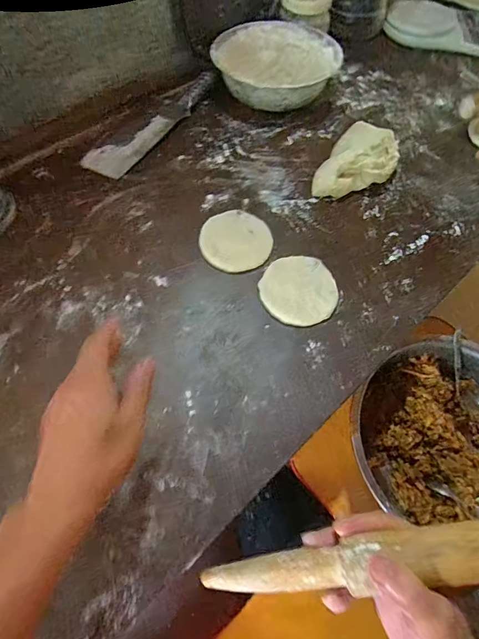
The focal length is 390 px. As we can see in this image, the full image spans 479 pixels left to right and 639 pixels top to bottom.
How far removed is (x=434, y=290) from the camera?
1.717 ft

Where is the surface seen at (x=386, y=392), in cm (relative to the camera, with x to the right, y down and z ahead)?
(22.8, 11.4, 60.2)

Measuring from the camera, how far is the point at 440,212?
1.996 ft

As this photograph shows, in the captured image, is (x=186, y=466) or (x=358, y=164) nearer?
(x=186, y=466)

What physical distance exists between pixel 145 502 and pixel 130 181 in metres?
0.450

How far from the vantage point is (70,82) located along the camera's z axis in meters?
0.601

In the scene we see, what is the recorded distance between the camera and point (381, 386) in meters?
0.607

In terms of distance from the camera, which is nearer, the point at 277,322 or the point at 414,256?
the point at 277,322

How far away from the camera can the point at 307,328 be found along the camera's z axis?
1.591 feet

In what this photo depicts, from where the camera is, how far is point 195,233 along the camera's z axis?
551 mm

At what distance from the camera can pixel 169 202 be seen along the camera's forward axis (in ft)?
1.889

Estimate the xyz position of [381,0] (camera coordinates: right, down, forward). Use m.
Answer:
(0.305, -0.685, 0.831)

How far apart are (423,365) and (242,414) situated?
0.337 meters

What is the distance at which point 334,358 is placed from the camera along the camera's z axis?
1.538 ft

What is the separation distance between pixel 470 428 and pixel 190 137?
655 millimetres

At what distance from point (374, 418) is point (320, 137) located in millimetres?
480

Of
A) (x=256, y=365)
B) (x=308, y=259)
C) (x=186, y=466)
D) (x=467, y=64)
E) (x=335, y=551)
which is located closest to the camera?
(x=335, y=551)

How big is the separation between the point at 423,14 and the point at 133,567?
1.130m

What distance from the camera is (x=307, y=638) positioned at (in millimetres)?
462

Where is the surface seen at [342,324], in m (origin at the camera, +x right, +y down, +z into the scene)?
(0.130, 0.007, 0.490)

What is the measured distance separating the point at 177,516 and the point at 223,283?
0.277 m

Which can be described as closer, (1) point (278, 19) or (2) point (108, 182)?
(2) point (108, 182)

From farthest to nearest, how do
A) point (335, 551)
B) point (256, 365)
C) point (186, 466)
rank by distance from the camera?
point (256, 365)
point (186, 466)
point (335, 551)
